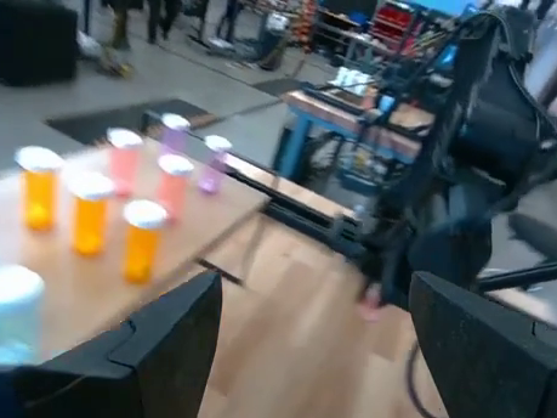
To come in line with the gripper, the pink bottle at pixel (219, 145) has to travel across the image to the right.
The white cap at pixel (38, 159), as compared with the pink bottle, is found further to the left in the image.
